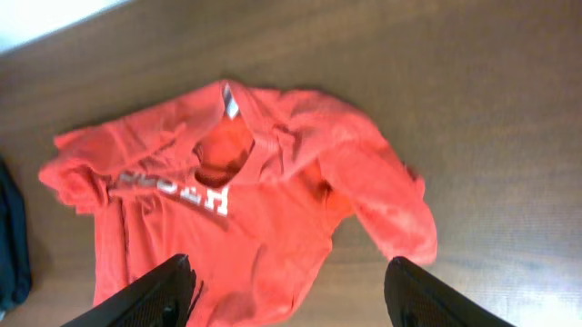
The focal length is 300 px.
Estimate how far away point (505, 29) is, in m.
0.294
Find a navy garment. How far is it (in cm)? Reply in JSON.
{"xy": [16, 258], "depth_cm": 51.3}
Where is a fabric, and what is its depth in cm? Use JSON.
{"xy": [229, 189], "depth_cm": 39.4}
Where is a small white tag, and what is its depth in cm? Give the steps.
Pixel: (231, 104)
Edges: (224, 87), (234, 116)
Apparent span = sqrt((234 - 224)^2 + (116 - 87)^2) = 31 px
Real span ≈ 4.1 cm
Distance = focal length * real span / apparent span = 300 * 4.1 / 31 = 39.7 cm
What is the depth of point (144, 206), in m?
0.442
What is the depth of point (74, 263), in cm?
49.3
